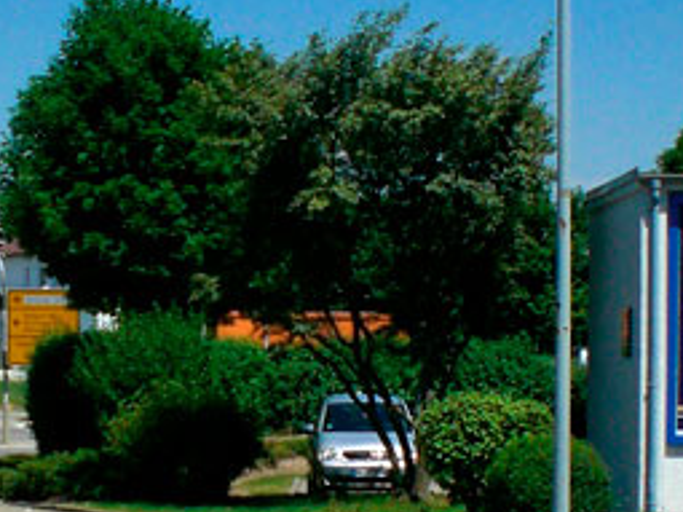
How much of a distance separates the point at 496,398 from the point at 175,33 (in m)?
15.2

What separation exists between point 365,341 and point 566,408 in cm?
787

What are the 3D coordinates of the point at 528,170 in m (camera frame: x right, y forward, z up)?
(2.34, 21.09, 1.08)

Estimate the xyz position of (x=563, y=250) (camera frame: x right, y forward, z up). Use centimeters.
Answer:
(202, 1532, 4)

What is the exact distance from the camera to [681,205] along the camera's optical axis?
1941 cm

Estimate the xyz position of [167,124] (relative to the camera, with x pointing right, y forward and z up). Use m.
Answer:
(-3.31, 30.79, 2.50)

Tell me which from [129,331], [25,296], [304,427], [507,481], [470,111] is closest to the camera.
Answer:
[507,481]

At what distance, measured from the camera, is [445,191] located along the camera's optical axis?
20.9 metres

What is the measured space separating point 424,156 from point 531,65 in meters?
1.74

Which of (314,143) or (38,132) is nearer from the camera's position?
(314,143)

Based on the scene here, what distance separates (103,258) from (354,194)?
447 inches

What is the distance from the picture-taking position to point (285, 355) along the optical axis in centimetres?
4585

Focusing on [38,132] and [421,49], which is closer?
[421,49]

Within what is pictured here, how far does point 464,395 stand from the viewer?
60.4 ft

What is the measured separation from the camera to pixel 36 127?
3121 cm

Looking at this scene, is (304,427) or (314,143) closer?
(314,143)

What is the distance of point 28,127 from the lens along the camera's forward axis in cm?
3137

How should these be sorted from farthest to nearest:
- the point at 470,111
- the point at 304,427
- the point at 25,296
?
the point at 304,427 > the point at 25,296 > the point at 470,111

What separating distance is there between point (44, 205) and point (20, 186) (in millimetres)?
808

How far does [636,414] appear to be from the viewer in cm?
1945

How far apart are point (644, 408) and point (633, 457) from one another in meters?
0.68

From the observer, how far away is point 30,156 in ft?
103

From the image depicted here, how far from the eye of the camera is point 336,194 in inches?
822
